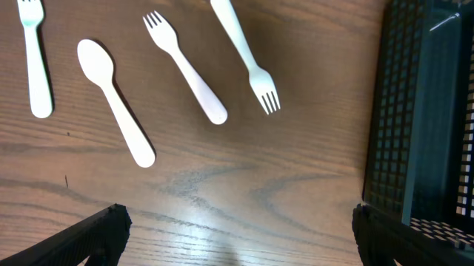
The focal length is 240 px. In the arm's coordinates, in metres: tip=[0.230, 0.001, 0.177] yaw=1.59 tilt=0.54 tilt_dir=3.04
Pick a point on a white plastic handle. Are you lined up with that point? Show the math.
White plastic handle: at (135, 140)
Spot straight below the gripper: (226, 174)
Offset right in the picture ~ -0.105 m
Offset up in the picture ~ 0.039 m
Picture right, in the arm's axes = (cos(yaw), sin(yaw)) = (cos(1.59), sin(1.59)) = (-0.019, 1.000)
Picture up, in the arm's axes = (-sin(yaw), cos(yaw)) = (-1.000, -0.019)
Move = offset right * picture right + offset up * picture up = -0.105 * (-0.019, 1.000) + 0.039 * (-1.000, -0.019) = (-0.037, -0.106) m
Goal = tip + move = (0.230, 0.001) + (-0.037, -0.106) = (0.193, -0.105) m
Length of the move = sqrt((-0.037)**2 + (-0.106)**2) = 0.112 m
Lined up (within 0.02 m)? 0.112 >= 0.02, so no
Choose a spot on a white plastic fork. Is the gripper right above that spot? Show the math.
White plastic fork: at (262, 84)
Spot straight below the gripper: (226, 174)
Offset right in the picture ~ 0.041 m
Offset up in the picture ~ 0.106 m
Picture right, in the arm's axes = (cos(yaw), sin(yaw)) = (cos(1.59), sin(1.59)) = (-0.019, 1.000)
Picture up, in the arm's axes = (-sin(yaw), cos(yaw)) = (-1.000, -0.019)
Move = offset right * picture right + offset up * picture up = 0.041 * (-0.019, 1.000) + 0.106 * (-1.000, -0.019) = (-0.107, 0.039) m
Goal = tip + move = (0.230, 0.001) + (-0.107, 0.039) = (0.123, 0.040) m
Length of the move = sqrt((-0.107)**2 + 0.039**2) = 0.114 m
Lined up (within 0.02 m)? 0.114 >= 0.02, so no
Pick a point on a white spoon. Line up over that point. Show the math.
White spoon: at (96, 63)
Spot straight below the gripper: (226, 174)
Offset right in the picture ~ -0.154 m
Offset up in the picture ~ 0.129 m
Picture right, in the arm's axes = (cos(yaw), sin(yaw)) = (cos(1.59), sin(1.59)) = (-0.019, 1.000)
Picture up, in the arm's axes = (-sin(yaw), cos(yaw)) = (-1.000, -0.019)
Move = offset right * picture right + offset up * picture up = -0.154 * (-0.019, 1.000) + 0.129 * (-1.000, -0.019) = (-0.126, -0.156) m
Goal = tip + move = (0.230, 0.001) + (-0.126, -0.156) = (0.104, -0.155) m
Length of the move = sqrt((-0.126)**2 + (-0.156)**2) = 0.201 m
Already lined up (within 0.02 m)? 0.201 >= 0.02, so no
